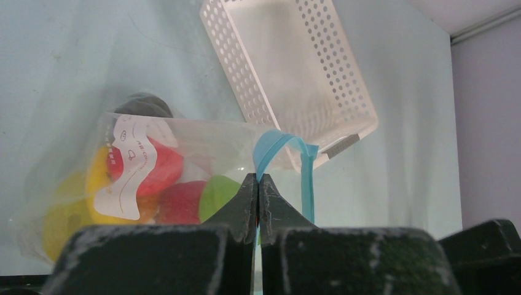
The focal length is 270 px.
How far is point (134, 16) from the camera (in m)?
0.354
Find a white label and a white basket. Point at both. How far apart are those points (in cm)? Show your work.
White label: pixel (114, 199), depth ~ 23.7 cm
White basket: pixel (279, 39), depth ~ 47.5 cm
Difference across the image ~ 29.2 cm
Depth difference = 47.5 - 23.7 = 23.8 cm
Distance = sqrt(difference across the image**2 + depth difference**2) = sqrt(29.2**2 + 23.8**2) = 37.7 cm
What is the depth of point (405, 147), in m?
0.634
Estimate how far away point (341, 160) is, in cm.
51.7
